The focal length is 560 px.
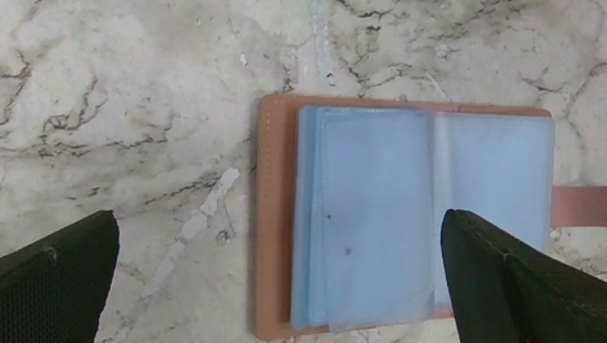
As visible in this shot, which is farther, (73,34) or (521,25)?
(521,25)

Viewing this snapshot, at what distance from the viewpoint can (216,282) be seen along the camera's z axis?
23.8 cm

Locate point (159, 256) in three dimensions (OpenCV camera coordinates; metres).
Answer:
(-0.058, 0.034, 0.229)

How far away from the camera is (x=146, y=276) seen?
0.227 metres

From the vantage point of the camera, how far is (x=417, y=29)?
265mm

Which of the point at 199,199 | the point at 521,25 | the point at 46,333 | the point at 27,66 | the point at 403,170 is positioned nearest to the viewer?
the point at 46,333

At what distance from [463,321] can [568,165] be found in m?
0.205

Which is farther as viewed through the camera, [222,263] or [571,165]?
[571,165]

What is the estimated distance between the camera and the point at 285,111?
0.237 meters

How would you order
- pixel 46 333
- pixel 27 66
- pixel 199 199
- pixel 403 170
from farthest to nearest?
pixel 403 170, pixel 199 199, pixel 27 66, pixel 46 333

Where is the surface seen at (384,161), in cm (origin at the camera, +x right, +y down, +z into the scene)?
(3.6, -0.4, 25.0)

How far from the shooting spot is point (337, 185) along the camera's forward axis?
242mm

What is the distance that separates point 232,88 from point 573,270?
0.164 meters

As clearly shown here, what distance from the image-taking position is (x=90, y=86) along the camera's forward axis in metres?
0.215

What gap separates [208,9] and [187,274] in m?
0.109

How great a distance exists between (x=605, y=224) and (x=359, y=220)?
0.449 ft

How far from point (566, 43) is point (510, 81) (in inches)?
1.69

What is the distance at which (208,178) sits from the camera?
0.234 meters

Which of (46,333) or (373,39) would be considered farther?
(373,39)

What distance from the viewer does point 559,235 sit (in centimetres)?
30.5

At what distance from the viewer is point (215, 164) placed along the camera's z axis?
234 mm

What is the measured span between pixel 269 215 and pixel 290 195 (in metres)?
0.012

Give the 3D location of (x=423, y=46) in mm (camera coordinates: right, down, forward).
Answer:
(57, -60, 266)
